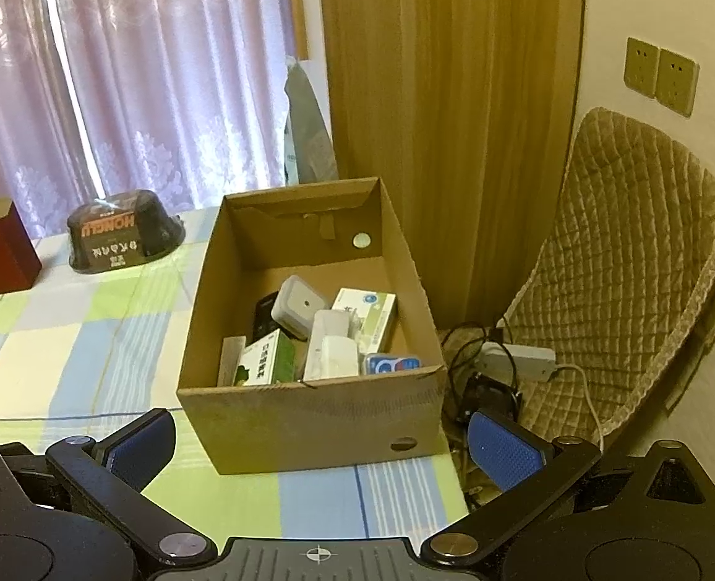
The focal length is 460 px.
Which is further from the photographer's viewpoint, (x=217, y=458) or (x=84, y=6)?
(x=84, y=6)

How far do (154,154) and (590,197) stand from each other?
141.8 centimetres

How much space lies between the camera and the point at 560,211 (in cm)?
82.0

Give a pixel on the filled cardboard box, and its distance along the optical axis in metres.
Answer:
(320, 424), 0.364 metres

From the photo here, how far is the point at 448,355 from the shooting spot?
0.888 meters

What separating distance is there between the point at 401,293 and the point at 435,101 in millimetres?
421

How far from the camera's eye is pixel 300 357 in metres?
0.521

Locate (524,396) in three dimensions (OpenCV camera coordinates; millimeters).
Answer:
(338, 210, 876)

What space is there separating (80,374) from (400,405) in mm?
413

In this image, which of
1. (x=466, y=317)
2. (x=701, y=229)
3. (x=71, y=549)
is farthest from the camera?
(x=466, y=317)

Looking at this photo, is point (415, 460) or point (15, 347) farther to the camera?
point (15, 347)

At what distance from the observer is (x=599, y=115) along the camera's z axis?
0.692 m

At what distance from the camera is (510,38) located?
2.334 ft

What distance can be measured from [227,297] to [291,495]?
251 mm

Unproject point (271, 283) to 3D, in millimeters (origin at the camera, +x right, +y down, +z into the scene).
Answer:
(-117, -9, 629)

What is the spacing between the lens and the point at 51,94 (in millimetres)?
1258

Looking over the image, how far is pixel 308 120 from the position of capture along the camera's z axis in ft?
1.954

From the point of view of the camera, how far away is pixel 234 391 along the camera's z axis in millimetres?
330
